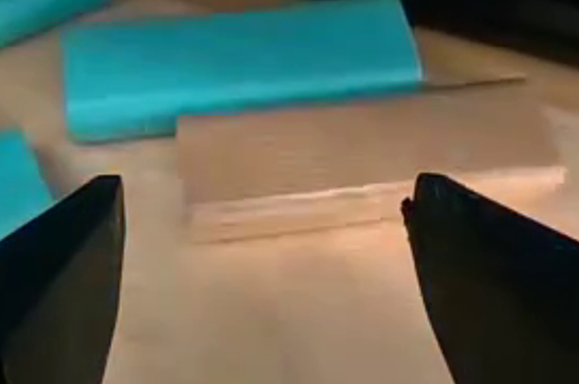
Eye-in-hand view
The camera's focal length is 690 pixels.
Suppose the robot spins its wrist half a turn around the camera's viewing axis. Would the teal block at (238,65) then appear right or left of the tan block at (366,169)?

Right.

To carry something from the teal block at (238,65) over to the tan block at (366,169), which direction in the camera image does the arm travel, left or right?

Right.

